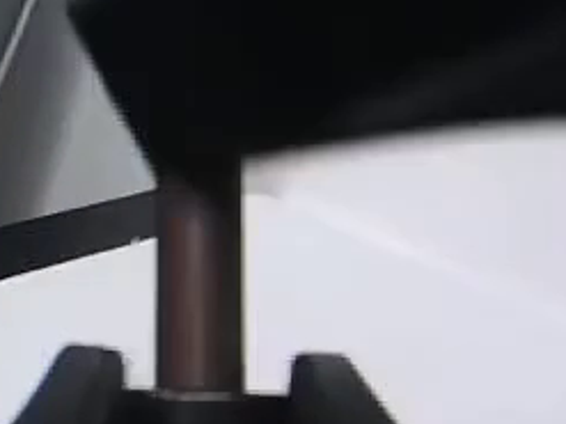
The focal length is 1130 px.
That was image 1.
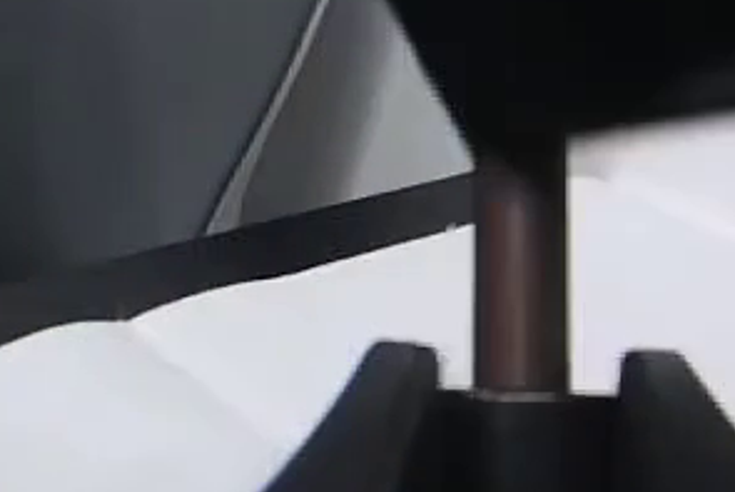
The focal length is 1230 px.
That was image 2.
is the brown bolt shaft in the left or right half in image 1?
left
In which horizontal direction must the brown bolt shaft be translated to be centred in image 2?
left
